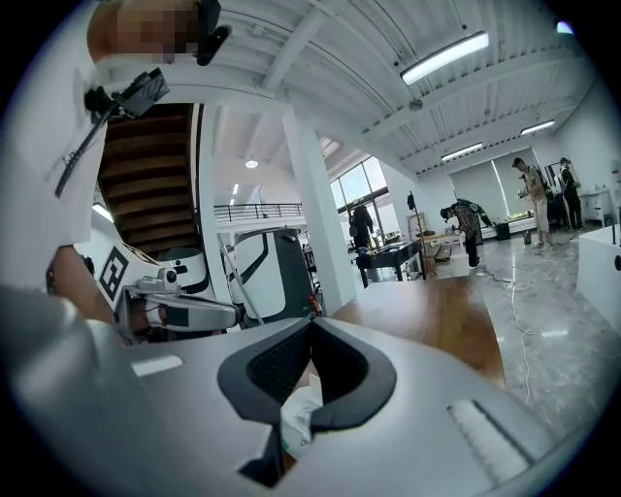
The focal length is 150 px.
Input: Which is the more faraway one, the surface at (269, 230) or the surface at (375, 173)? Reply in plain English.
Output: The surface at (375, 173) is more distant.
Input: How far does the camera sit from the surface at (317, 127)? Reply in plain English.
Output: Looks like 1.64 metres.
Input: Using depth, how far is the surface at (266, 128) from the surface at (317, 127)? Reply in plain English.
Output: approx 3.42 metres
